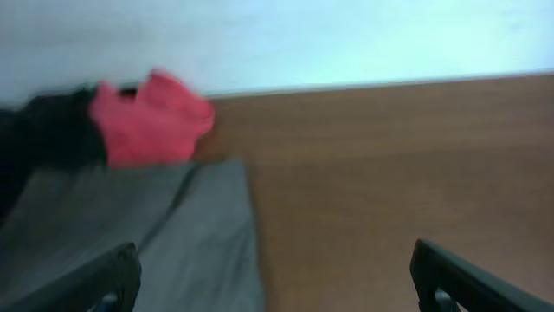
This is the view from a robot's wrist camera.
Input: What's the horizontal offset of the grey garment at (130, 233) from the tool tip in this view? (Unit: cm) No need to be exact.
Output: left 17 cm
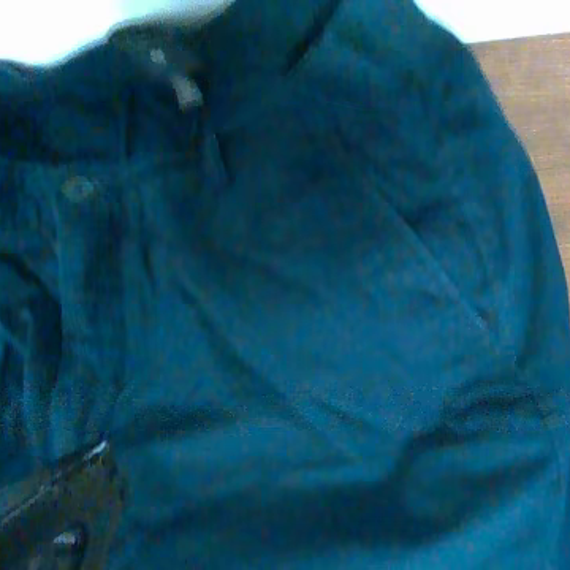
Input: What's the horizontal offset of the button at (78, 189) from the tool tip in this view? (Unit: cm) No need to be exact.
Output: left 17 cm
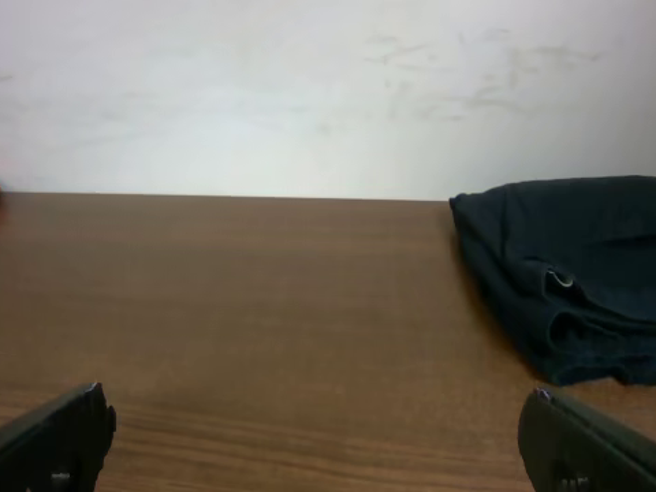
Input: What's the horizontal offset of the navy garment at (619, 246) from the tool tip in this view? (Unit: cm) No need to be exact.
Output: right 28 cm
